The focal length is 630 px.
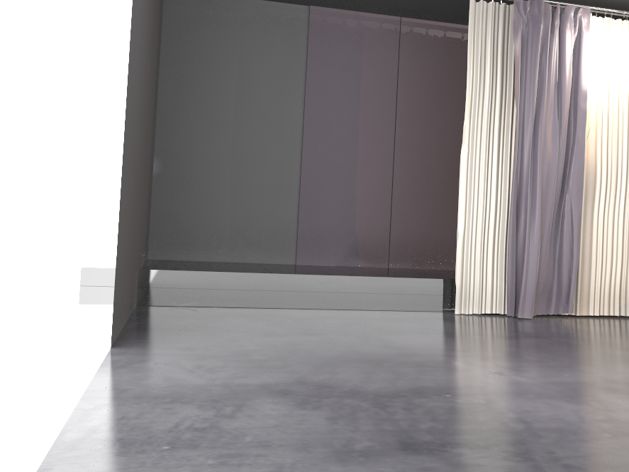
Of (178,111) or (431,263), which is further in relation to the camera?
(431,263)

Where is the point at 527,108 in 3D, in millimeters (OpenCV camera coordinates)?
(1915, -1143, 5524)

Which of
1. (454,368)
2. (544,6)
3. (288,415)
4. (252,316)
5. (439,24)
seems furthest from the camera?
(439,24)

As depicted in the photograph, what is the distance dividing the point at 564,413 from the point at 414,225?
406 centimetres

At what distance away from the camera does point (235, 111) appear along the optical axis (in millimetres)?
6349

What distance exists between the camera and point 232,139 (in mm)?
6355

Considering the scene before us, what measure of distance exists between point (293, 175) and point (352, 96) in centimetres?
105

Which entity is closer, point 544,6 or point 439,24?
point 544,6

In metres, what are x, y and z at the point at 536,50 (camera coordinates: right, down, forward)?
(1.99, -1.66, 5.48)

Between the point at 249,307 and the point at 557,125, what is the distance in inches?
126

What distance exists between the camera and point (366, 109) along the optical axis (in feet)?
21.6

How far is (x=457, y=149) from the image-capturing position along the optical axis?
6792 mm

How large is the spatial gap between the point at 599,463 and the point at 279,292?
3.52m

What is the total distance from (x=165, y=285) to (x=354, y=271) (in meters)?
1.81

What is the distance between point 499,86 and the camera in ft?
18.4

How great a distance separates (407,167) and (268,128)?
154 cm

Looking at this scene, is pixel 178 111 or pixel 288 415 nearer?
pixel 288 415

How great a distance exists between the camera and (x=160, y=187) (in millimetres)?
6244

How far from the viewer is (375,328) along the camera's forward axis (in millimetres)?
4686

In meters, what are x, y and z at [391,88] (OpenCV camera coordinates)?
(0.82, -1.58, 6.62)

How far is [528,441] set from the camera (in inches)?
94.2

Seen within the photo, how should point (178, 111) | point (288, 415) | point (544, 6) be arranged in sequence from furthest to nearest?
point (178, 111), point (544, 6), point (288, 415)

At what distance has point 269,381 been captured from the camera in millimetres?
3084
